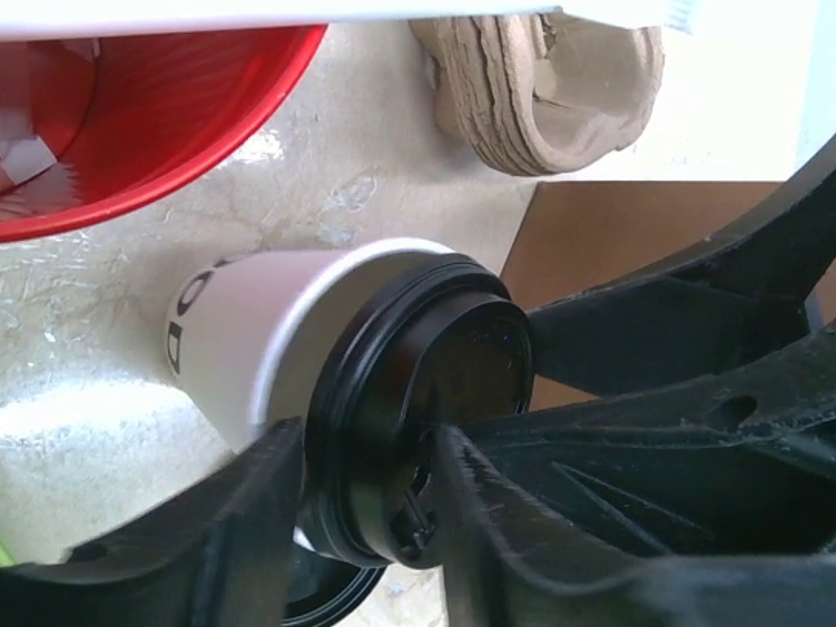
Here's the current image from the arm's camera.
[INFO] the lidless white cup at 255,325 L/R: Left.
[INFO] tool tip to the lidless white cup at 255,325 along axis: 29 millimetres.
